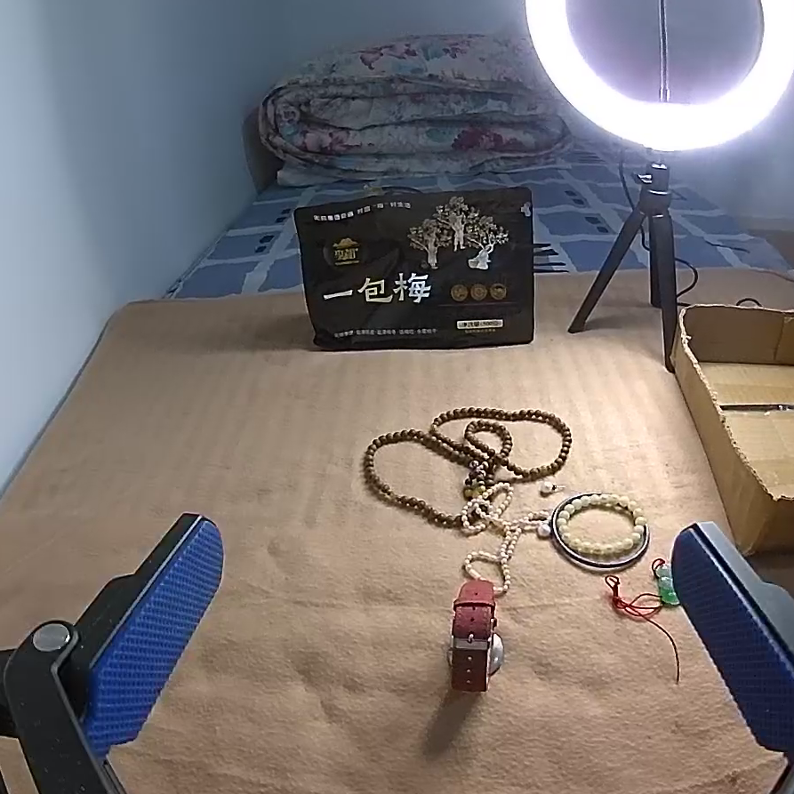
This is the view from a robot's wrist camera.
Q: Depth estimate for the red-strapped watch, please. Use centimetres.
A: Approximately 25 centimetres.
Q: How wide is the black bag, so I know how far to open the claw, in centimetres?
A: I'd estimate 16 centimetres.
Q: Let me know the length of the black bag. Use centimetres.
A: My estimate is 23 centimetres.
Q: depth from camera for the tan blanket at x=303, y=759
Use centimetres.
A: I'd estimate 23 centimetres.
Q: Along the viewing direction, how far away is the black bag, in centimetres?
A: Looks like 55 centimetres.
